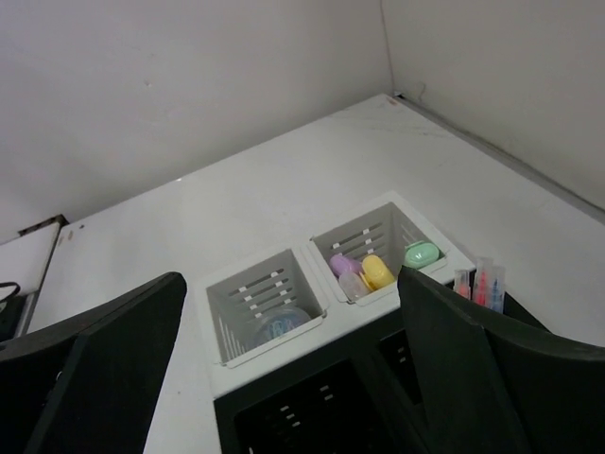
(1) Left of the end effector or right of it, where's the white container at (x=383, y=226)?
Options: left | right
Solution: right
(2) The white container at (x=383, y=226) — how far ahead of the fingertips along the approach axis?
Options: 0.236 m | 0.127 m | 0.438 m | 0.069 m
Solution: 0.127 m
